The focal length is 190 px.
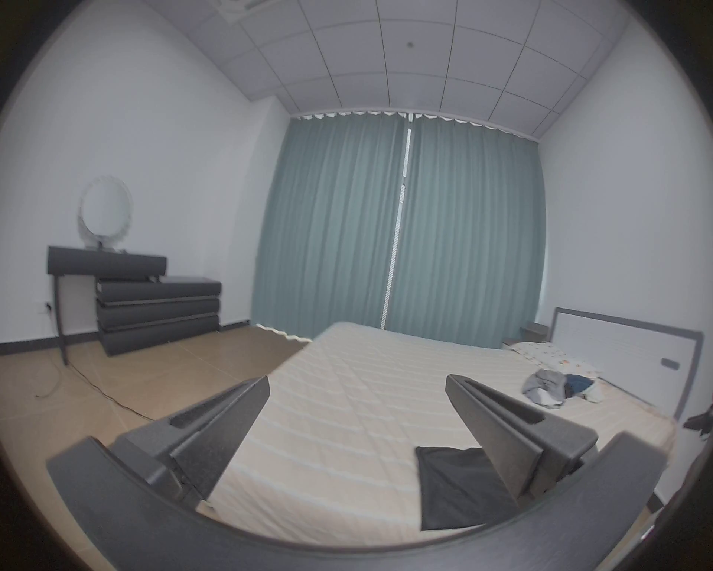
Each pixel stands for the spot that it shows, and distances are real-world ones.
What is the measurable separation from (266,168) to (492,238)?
2.69m

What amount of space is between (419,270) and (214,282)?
6.919 ft

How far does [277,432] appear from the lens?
381 millimetres

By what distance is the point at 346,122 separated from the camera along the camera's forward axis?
6.486 ft

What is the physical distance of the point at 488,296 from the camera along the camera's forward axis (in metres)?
1.73

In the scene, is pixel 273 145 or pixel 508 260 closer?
pixel 508 260

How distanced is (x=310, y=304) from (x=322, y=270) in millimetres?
401

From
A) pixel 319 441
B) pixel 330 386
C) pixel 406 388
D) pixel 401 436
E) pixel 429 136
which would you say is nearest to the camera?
pixel 319 441

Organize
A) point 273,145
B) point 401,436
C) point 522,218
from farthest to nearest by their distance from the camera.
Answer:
point 273,145
point 522,218
point 401,436

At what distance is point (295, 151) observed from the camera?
2108 millimetres

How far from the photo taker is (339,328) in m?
1.45

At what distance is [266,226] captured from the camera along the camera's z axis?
218.8 cm

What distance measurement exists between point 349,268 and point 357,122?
6.055 feet

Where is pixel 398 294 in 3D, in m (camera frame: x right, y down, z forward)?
(0.432, 0.088, 1.920)

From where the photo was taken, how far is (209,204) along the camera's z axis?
1649 millimetres

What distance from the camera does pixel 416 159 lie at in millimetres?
1833

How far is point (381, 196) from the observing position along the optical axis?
192.3 centimetres

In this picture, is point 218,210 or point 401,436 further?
point 218,210

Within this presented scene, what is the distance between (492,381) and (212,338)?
89.87 inches

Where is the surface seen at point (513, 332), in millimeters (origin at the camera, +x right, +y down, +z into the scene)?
(1710, 507, 1707)

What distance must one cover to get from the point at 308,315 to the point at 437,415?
1754 millimetres

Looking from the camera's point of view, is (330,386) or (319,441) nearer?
(319,441)

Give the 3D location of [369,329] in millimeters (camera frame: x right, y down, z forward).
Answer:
(113, 365, 1593)
